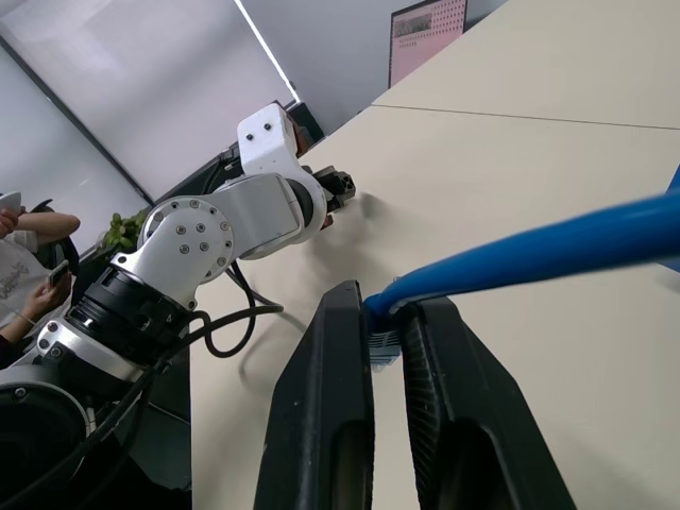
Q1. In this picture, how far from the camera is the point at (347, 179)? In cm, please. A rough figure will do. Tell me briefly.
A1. 42 centimetres, roughly.

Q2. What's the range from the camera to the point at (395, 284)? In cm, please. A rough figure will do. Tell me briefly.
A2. Close to 8 centimetres.

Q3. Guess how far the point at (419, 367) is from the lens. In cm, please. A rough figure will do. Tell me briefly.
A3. 7 centimetres from the camera.

